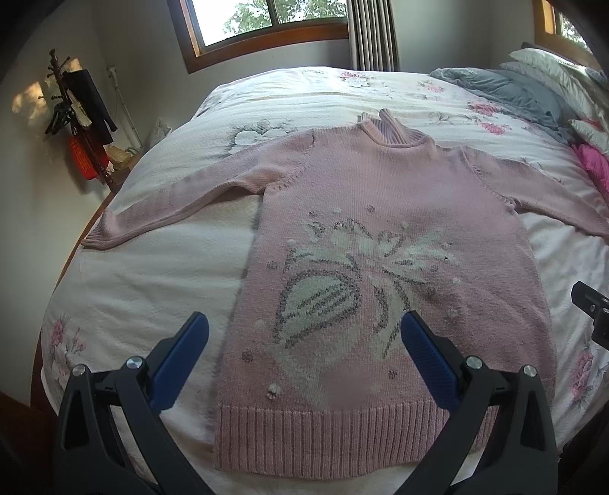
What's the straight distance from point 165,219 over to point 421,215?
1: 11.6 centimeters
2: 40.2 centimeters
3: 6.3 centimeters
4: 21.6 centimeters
2
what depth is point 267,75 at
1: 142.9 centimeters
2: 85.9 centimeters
2
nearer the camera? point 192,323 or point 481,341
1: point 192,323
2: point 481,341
1
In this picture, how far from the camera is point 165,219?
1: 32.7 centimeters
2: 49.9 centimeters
1
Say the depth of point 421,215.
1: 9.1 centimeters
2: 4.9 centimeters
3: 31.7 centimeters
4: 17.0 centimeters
3
